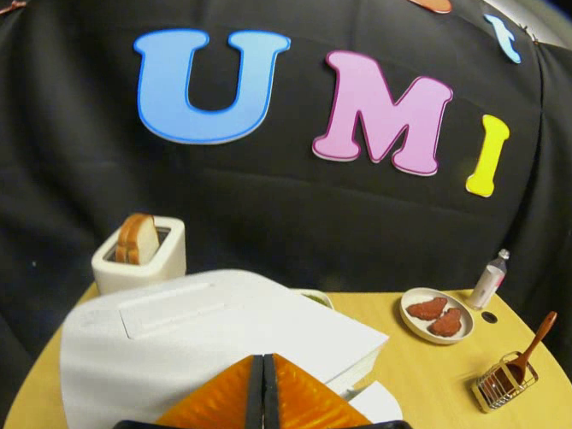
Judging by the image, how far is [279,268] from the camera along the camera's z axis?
0.669 meters

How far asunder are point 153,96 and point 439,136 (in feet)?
2.195

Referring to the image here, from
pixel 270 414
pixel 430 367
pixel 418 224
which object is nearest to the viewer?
pixel 270 414

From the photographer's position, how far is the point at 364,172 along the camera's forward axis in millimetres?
615

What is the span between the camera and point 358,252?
2.286 ft

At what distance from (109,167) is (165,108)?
0.584 feet

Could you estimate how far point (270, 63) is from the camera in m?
0.475

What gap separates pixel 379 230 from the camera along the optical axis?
683 mm

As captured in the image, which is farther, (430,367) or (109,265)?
(430,367)

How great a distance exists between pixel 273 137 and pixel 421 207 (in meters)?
0.439

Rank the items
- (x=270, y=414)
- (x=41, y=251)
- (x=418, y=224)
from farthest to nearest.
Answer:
1. (x=418, y=224)
2. (x=41, y=251)
3. (x=270, y=414)

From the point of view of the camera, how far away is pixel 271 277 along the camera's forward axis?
2.216ft

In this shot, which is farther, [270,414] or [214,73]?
[214,73]

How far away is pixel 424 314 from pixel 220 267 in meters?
0.510

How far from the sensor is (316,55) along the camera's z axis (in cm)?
48.5

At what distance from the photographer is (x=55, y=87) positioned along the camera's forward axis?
35.4 cm

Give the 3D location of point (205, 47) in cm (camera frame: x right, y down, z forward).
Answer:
(-14.5, -38.4, 43.2)

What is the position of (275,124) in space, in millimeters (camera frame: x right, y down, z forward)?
(-17, -209, 530)

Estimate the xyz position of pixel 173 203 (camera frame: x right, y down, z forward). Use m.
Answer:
(-0.236, -0.030, 0.546)

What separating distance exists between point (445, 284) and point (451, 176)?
15.54 inches

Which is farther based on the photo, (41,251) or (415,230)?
(415,230)

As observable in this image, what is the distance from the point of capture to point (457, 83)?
23.14 inches

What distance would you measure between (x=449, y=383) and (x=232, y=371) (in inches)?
19.70
